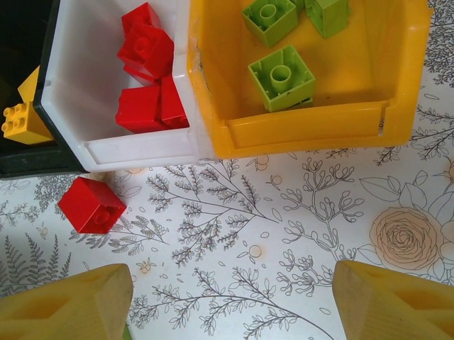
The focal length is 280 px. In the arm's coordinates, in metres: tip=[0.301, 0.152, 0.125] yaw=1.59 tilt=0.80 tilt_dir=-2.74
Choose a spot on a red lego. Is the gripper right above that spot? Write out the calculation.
Red lego: pixel (90, 205)
Going straight down, the gripper lands at: (288, 262)
Error right in the image ≈ -0.151 m
Error up in the image ≈ 0.046 m
Image right, in the arm's axes = (cos(yaw), sin(yaw)) = (cos(1.59), sin(1.59)) = (-0.019, 1.000)
Image up, in the arm's axes = (-sin(yaw), cos(yaw)) = (-1.000, -0.019)
Move = error right × image right + error up × image up = -0.151 × (-0.019, 1.000) + 0.046 × (-1.000, -0.019) = (-0.043, -0.152) m
Goal = tip + move = (0.301, 0.152) + (-0.043, -0.152) = (0.258, 0.000) m
Distance to move = √((-0.043)² + (-0.152)²) = 0.158 m
Lined up (within 0.02 m)? 0.158 ≥ 0.02, so no
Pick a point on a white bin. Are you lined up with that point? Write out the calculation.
White bin: pixel (87, 78)
Going straight down, the gripper lands at: (288, 262)
Error right in the image ≈ -0.145 m
Error up in the image ≈ 0.150 m
Image right, in the arm's axes = (cos(yaw), sin(yaw)) = (cos(1.59), sin(1.59)) = (-0.019, 1.000)
Image up, in the arm's axes = (-sin(yaw), cos(yaw)) = (-1.000, -0.019)
Move = error right × image right + error up × image up = -0.145 × (-0.019, 1.000) + 0.150 × (-1.000, -0.019) = (-0.147, -0.148) m
Goal = tip + move = (0.301, 0.152) + (-0.147, -0.148) = (0.154, 0.004) m
Distance to move = √((-0.147)² + (-0.148)²) = 0.209 m
Lined up (within 0.02 m)? 0.209 ≥ 0.02, so no
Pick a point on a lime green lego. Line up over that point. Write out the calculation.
Lime green lego: pixel (284, 81)
Going straight down, the gripper lands at: (288, 262)
Error right in the image ≈ 0.015 m
Error up in the image ≈ 0.109 m
Image right, in the arm's axes = (cos(yaw), sin(yaw)) = (cos(1.59), sin(1.59)) = (-0.019, 1.000)
Image up, in the arm's axes = (-sin(yaw), cos(yaw)) = (-1.000, -0.019)
Move = error right × image right + error up × image up = 0.015 × (-0.019, 1.000) + 0.109 × (-1.000, -0.019) = (-0.109, 0.013) m
Goal = tip + move = (0.301, 0.152) + (-0.109, 0.013) = (0.192, 0.165) m
Distance to move = √((-0.109)² + 0.013²) = 0.110 m
Lined up to begin with (within 0.02 m)? 0.110 ≥ 0.02, so no
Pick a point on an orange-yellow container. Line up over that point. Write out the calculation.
Orange-yellow container: pixel (366, 69)
Going straight down, the gripper lands at: (288, 262)
Error right in the image ≈ 0.069 m
Error up in the image ≈ 0.134 m
Image right, in the arm's axes = (cos(yaw), sin(yaw)) = (cos(1.59), sin(1.59)) = (-0.019, 1.000)
Image up, in the arm's axes = (-sin(yaw), cos(yaw)) = (-1.000, -0.019)
Move = error right × image right + error up × image up = 0.069 × (-0.019, 1.000) + 0.134 × (-1.000, -0.019) = (-0.135, 0.066) m
Goal = tip + move = (0.301, 0.152) + (-0.135, 0.066) = (0.166, 0.218) m
Distance to move = √((-0.135)² + 0.066²) = 0.150 m
Lined up to begin with (within 0.02 m)? 0.150 ≥ 0.02, so no
